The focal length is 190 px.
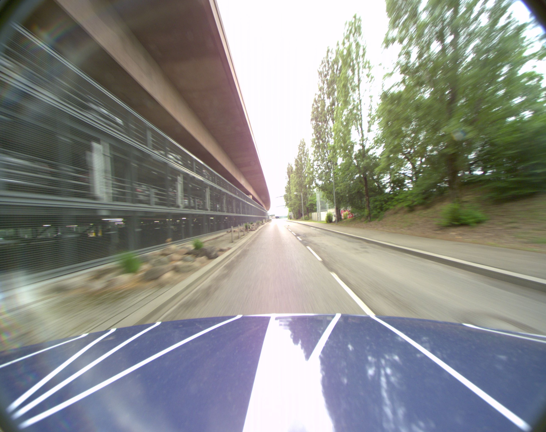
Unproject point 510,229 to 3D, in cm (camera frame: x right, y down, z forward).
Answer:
(1033, 50, 839)

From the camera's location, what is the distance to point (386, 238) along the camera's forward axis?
11368 millimetres

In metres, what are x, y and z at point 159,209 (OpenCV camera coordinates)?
(-5.61, -0.41, 9.42)

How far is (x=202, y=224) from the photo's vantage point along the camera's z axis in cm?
1438

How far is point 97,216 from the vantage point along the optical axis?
6001mm

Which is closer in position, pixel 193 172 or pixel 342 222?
pixel 193 172

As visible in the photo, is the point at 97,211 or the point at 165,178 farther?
the point at 165,178

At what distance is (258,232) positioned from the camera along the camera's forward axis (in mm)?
18470

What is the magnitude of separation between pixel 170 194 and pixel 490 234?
612 inches

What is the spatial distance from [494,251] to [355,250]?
4.69m

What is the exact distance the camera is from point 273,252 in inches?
353

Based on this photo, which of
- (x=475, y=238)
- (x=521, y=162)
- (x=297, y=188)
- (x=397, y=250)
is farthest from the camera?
(x=297, y=188)

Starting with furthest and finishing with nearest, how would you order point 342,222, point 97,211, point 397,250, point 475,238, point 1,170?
point 342,222
point 475,238
point 397,250
point 97,211
point 1,170

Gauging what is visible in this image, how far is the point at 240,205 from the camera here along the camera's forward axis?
97.7ft

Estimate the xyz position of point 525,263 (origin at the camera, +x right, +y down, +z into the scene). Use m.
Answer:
(6.99, 1.26, 5.34)

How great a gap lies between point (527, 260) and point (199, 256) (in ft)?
33.0

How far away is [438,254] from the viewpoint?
686 centimetres

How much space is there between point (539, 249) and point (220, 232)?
18881mm

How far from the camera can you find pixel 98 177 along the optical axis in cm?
610

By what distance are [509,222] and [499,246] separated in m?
2.50

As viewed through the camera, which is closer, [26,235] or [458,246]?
[26,235]

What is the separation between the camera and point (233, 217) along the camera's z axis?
24.8 meters

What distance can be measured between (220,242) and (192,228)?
7.37ft
